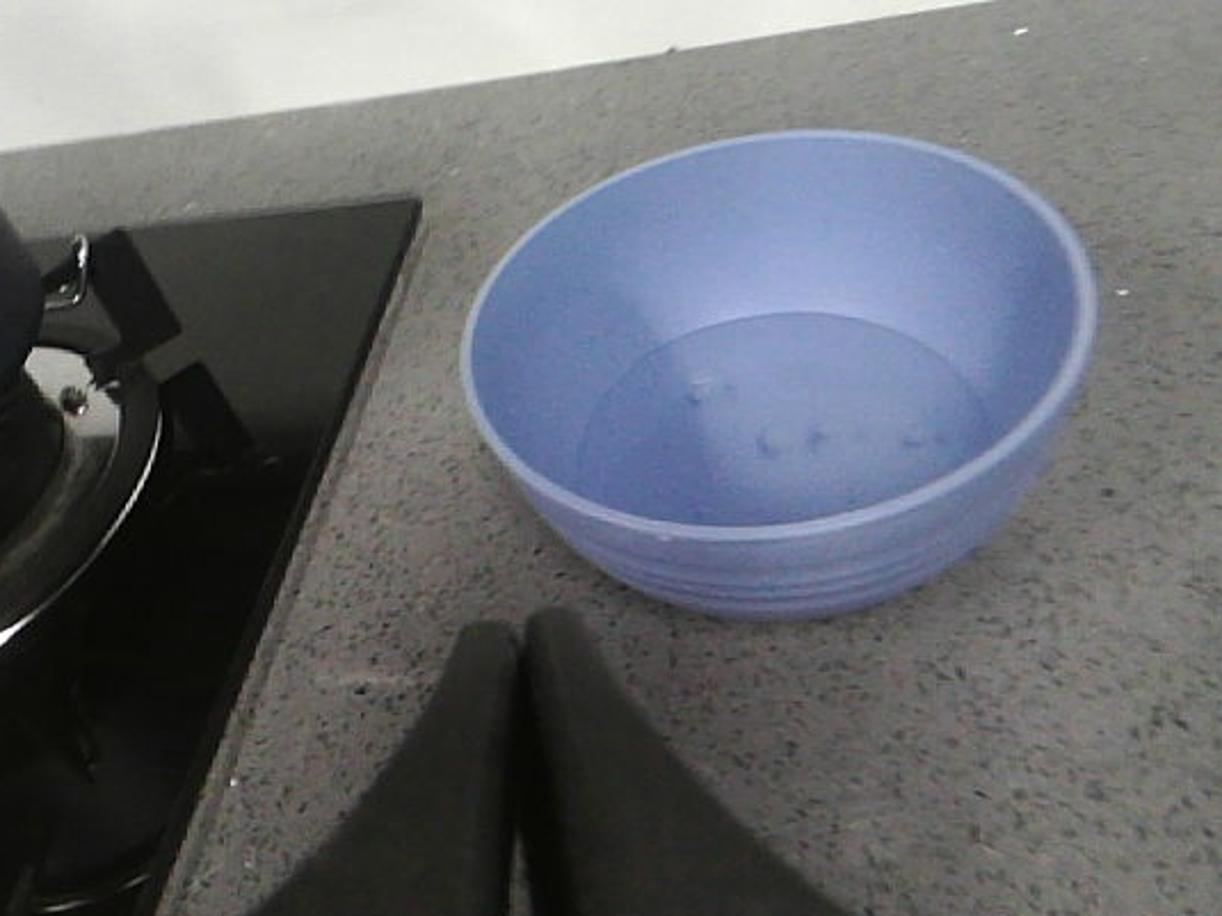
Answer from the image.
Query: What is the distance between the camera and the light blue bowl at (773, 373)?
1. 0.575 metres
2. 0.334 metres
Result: 2
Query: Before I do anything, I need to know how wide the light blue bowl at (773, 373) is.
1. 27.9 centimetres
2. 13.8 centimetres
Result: 2
